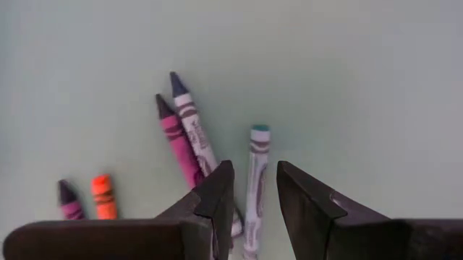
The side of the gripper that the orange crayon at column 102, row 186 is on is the left.
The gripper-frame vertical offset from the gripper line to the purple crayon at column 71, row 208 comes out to 2.3 centimeters down.
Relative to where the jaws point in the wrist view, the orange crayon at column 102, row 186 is 1.1 centimeters down.
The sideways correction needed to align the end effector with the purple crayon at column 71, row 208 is 9.5 centimeters to the left.
